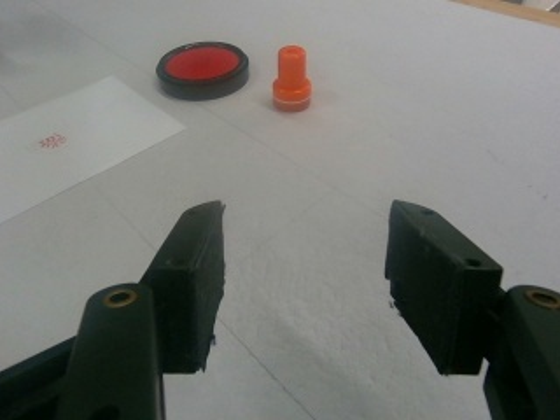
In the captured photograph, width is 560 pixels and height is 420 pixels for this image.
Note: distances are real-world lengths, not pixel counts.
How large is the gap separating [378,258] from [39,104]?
0.262 m

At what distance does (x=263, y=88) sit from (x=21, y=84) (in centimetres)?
19.2

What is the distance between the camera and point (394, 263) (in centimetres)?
9.7

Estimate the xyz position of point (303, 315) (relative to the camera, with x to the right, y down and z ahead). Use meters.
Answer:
(0.010, 0.043, 0.155)

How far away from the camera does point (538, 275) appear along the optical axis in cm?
16.7

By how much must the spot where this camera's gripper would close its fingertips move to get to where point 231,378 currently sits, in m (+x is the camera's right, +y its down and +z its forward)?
(-0.024, 0.055, 0.026)

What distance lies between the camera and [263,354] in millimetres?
145

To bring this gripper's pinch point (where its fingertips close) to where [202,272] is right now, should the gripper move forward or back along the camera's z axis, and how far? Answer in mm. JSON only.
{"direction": "back", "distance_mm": 36}

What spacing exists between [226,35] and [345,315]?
28.8cm

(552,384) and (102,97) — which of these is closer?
(552,384)

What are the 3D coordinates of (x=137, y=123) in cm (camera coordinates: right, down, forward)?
(-9.6, -5.8, 25.3)

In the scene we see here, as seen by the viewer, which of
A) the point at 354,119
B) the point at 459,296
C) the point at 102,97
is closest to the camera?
the point at 459,296

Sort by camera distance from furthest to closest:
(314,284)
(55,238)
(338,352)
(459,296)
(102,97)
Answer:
(102,97)
(55,238)
(314,284)
(338,352)
(459,296)

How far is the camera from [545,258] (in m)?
0.173

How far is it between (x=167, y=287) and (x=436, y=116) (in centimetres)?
23.0

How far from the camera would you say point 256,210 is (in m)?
0.196

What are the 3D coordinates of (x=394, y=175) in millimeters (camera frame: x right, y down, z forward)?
(63, -19, 212)

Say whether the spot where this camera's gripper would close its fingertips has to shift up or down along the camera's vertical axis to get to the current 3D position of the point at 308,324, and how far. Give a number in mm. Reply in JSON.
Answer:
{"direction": "down", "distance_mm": 39}

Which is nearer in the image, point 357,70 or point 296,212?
point 296,212

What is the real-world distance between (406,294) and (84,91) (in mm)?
283

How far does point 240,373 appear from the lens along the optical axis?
5.51 inches

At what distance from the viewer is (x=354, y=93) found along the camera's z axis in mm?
272

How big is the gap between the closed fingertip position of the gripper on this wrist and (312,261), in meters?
0.063

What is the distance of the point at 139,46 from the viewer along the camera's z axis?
0.336 meters

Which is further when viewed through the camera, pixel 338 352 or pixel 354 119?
pixel 354 119

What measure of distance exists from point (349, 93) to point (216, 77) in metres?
0.095

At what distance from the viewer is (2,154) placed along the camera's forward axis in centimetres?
23.3
